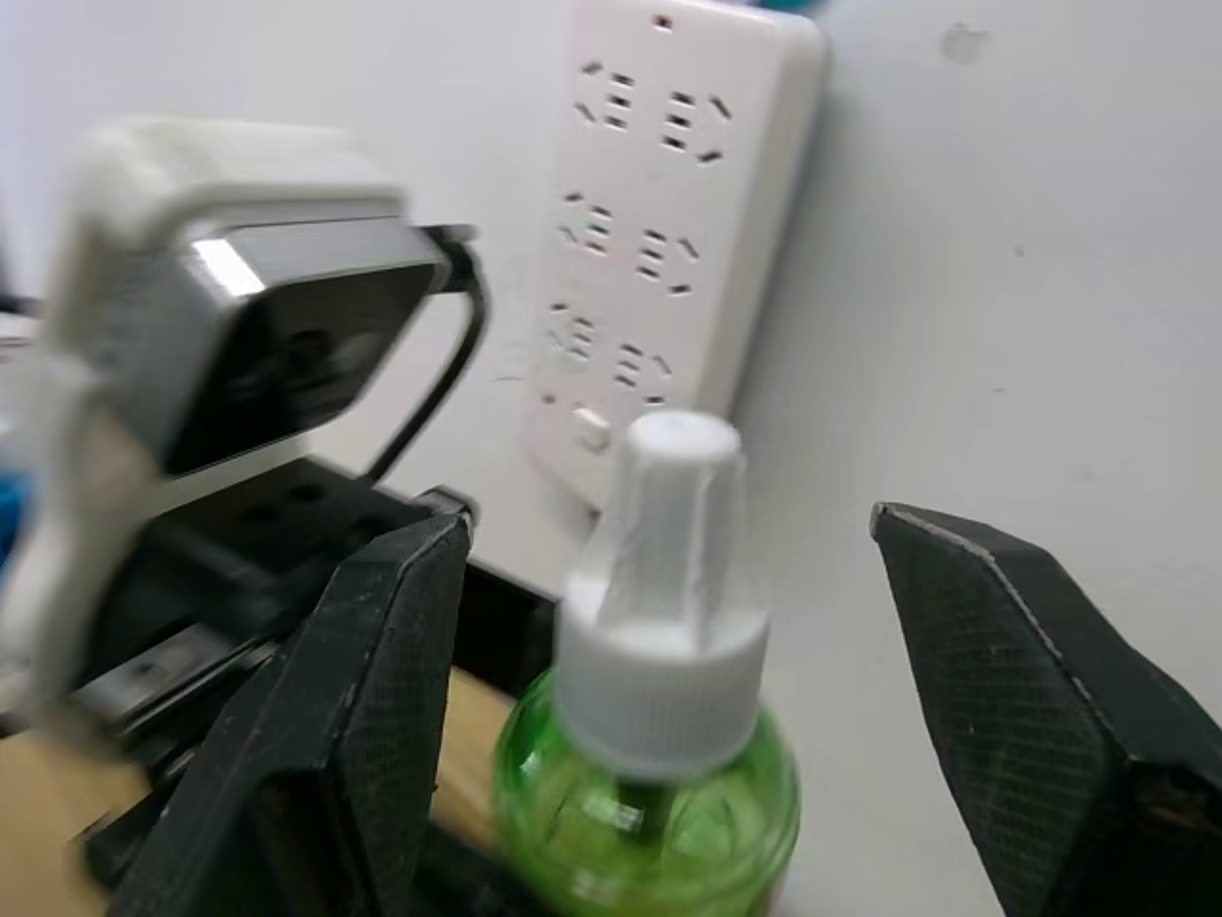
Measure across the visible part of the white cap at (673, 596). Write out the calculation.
Physical span ≈ 2.3 cm
Endpoints: (568, 587), (754, 604)
Span in pixels = √((754 − 568)² + (604 − 587)²) = 187 px
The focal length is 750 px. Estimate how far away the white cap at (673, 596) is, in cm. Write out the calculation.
Depth = focal length × physical span ÷ span in pixels = 750 × 2.3 ÷ 187 = 9.2 cm
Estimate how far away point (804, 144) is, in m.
0.209
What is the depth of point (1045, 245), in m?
0.198
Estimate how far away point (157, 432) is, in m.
0.103
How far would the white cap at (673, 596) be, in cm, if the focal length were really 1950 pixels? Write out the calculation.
Depth = focal length × physical span ÷ span in pixels = 1950 × 2.3 ÷ 187 = 24.0 cm
